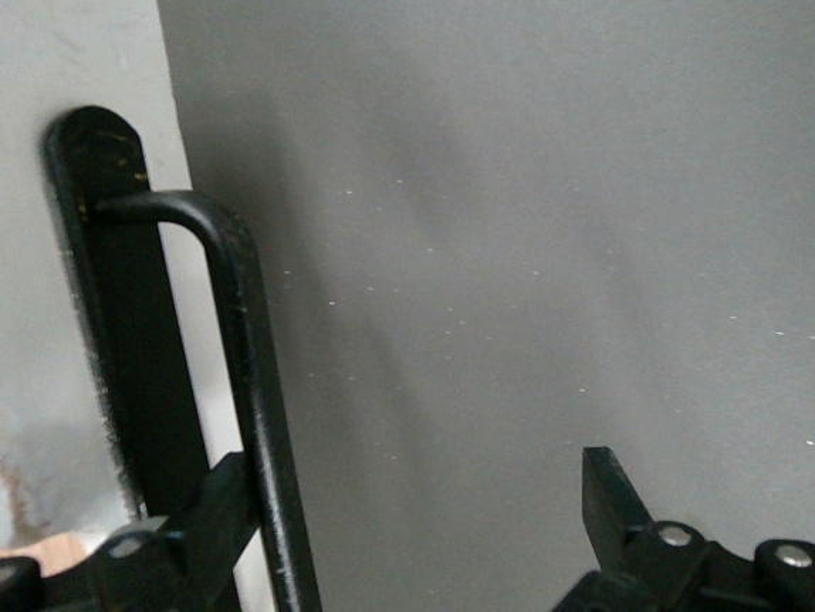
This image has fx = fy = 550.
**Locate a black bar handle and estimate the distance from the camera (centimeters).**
249,399, 13 centimetres

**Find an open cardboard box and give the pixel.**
I can't answer that: there isn't an open cardboard box in the photo.

